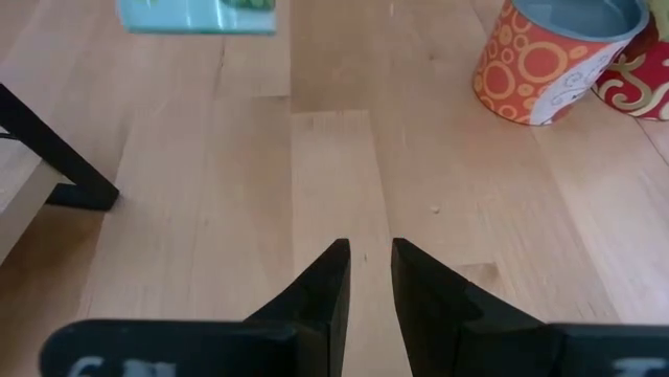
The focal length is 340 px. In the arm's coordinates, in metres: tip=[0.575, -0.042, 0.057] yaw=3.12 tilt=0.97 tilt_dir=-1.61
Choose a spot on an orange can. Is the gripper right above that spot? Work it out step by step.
Orange can: at (554, 47)
Going straight down, the gripper lands at: (358, 299)
Gap right in the image ≈ 0.093 m
Gap up in the image ≈ 0.099 m
Image right, in the arm's axes = (cos(yaw), sin(yaw)) = (cos(3.12), sin(3.12)) = (-1.000, 0.022)
Image up, in the arm's axes = (-sin(yaw), cos(yaw)) = (-0.022, -1.000)
Move = gap right × image right + gap up × image up = 0.093 × (-1.000, 0.022) + 0.099 × (-0.022, -1.000) = (-0.095, -0.097) m
New position = tip + move = (0.575, -0.042) + (-0.095, -0.097) = (0.480, -0.139) m
Length of the move = √((-0.095)² + (-0.097)²) = 0.136 m
Lined up (within 0.02 m)? 0.136 ≥ 0.02, so no
